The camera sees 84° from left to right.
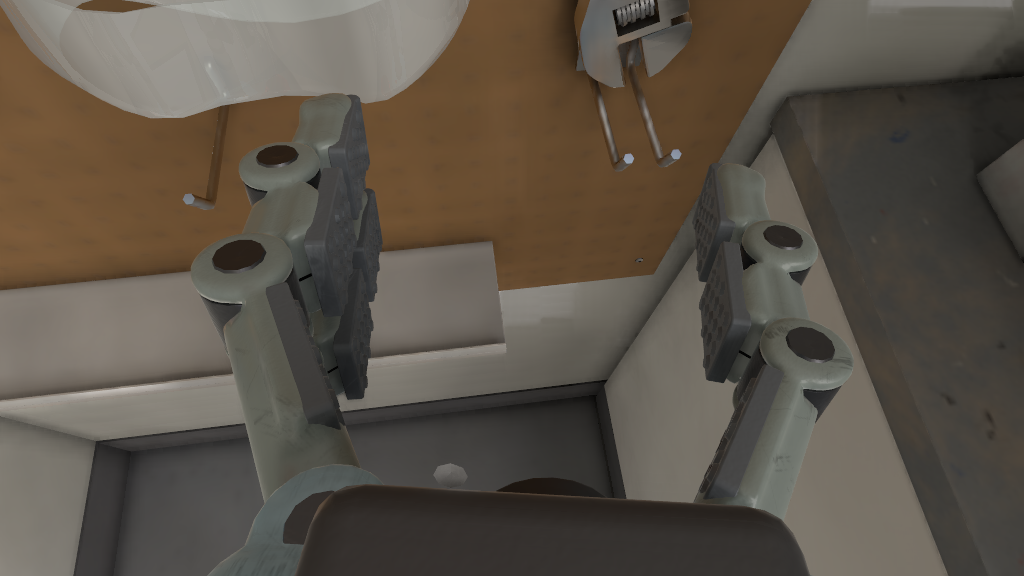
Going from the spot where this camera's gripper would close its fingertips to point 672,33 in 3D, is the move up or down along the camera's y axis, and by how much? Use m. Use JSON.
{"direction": "up", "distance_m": 0.097}

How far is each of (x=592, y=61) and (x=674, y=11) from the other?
4.2 cm

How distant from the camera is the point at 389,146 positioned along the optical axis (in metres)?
0.354

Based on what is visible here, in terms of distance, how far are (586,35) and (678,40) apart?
4.7 centimetres

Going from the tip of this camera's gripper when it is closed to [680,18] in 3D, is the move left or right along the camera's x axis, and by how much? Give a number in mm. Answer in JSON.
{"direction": "right", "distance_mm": 73}

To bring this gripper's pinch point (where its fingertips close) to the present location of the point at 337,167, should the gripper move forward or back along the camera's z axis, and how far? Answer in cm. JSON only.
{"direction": "back", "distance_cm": 3.4}

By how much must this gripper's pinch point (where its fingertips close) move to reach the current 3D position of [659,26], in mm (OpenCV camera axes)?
(62, -98, 119)

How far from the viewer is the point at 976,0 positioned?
1.108 ft

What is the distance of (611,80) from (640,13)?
0.038 metres

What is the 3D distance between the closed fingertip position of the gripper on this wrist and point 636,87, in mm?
185

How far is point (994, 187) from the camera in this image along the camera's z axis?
1.160ft

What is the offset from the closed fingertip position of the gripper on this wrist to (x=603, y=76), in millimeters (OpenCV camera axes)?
(40, -83, 142)

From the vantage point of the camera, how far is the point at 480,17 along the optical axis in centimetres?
27.6

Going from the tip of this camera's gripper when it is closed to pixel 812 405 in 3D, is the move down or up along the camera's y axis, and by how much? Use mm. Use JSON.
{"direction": "down", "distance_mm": 43}

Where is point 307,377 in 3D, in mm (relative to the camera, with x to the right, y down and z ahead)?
(-26, 12, 73)

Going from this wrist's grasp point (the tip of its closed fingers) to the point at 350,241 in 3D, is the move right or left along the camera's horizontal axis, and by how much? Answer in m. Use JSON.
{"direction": "left", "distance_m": 0.038}

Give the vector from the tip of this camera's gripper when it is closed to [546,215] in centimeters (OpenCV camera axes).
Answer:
(2.2, -3.5, 31.0)

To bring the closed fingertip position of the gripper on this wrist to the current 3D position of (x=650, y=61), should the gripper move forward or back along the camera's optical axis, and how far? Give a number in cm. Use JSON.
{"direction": "forward", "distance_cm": 13.8}

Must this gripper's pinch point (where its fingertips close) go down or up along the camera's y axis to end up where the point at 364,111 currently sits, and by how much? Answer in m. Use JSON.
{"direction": "up", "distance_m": 0.077}

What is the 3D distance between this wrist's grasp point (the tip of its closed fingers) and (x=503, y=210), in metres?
0.297
